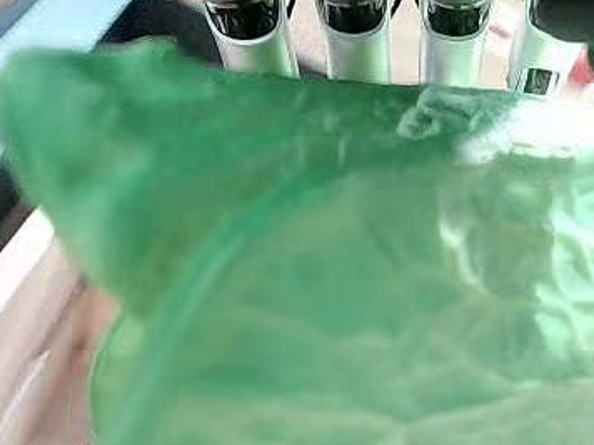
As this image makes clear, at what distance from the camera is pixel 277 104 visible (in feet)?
0.348

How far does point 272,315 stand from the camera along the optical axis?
3.41 inches

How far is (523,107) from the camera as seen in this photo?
0.345 ft

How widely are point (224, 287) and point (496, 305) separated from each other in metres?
0.048

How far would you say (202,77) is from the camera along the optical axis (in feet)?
0.354

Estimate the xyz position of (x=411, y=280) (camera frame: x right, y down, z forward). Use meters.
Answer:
(0.020, 0.010, 0.089)

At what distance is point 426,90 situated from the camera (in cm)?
11.1

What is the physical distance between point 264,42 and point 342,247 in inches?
2.31

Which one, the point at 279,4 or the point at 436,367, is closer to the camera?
the point at 436,367

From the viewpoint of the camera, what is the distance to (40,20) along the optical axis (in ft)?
0.870

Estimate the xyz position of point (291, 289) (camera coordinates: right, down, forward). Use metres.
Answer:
(-0.001, 0.011, 0.087)

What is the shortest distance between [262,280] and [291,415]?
2.3cm

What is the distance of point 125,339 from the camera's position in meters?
0.103

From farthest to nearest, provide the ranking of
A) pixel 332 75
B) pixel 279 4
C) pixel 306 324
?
pixel 332 75
pixel 279 4
pixel 306 324

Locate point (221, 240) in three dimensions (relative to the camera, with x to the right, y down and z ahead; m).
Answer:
(-0.012, 0.003, 0.087)

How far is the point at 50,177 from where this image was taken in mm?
101

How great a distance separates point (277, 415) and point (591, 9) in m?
0.075

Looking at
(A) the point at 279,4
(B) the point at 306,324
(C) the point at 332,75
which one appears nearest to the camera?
(B) the point at 306,324

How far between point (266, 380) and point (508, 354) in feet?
0.143

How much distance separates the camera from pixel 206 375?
0.086m

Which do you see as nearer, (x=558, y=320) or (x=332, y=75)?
(x=558, y=320)

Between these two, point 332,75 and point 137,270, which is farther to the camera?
point 332,75

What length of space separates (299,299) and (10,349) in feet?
0.426
